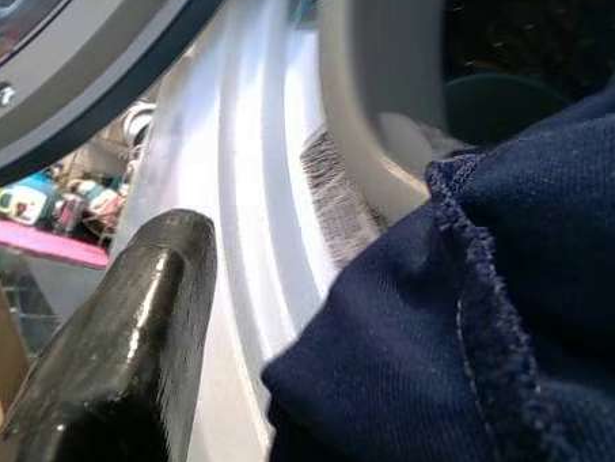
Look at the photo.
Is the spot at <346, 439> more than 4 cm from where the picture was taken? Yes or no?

yes

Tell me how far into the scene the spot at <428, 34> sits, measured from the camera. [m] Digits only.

0.239

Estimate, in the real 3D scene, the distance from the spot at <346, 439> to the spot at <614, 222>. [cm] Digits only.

4.3

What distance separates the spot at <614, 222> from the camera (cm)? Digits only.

6.4

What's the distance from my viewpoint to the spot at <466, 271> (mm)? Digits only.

74

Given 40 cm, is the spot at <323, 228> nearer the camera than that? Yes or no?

yes

